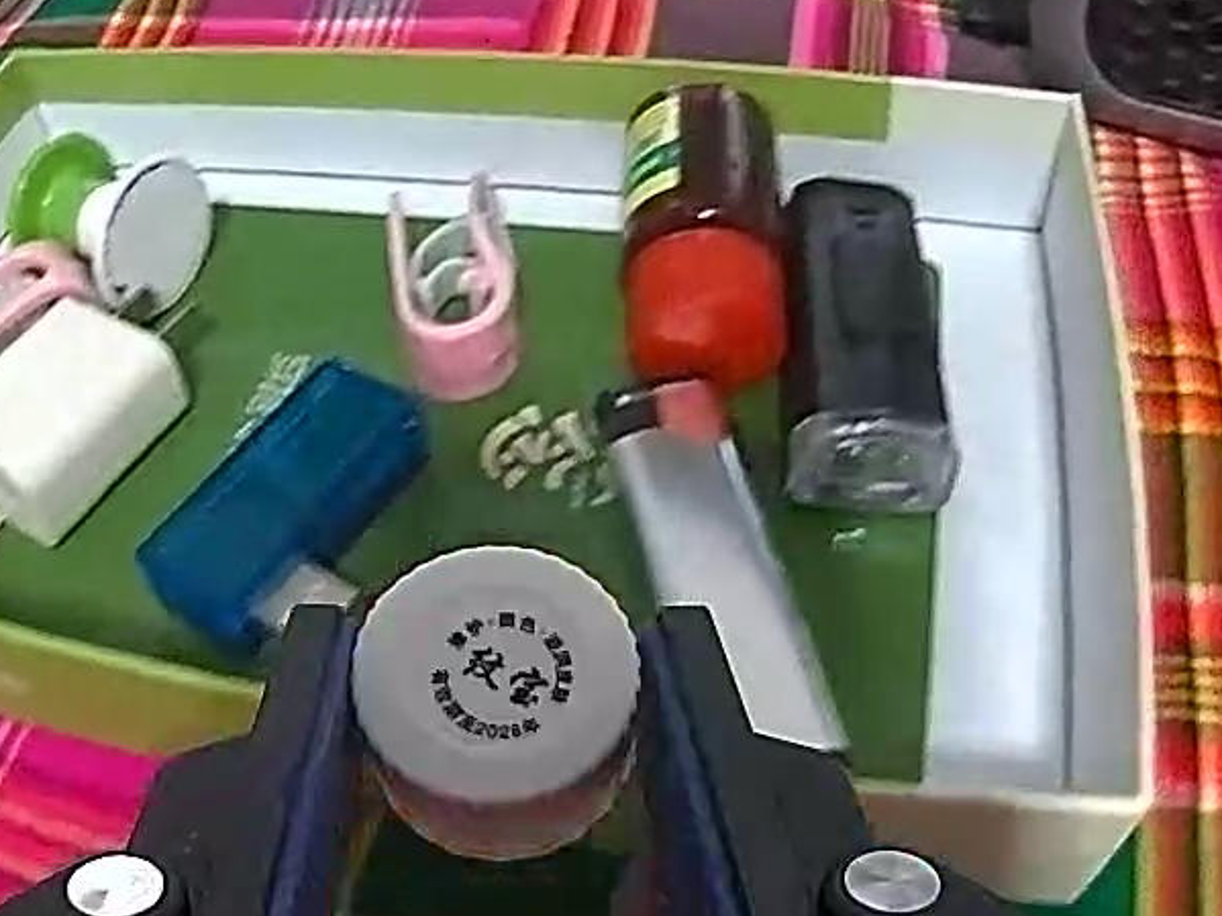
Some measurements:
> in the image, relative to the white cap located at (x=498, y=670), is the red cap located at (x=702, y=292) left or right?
right
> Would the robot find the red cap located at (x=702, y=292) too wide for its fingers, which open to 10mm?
yes
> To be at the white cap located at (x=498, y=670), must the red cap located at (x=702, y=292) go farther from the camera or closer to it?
closer
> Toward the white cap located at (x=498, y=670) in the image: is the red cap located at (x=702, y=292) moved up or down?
down
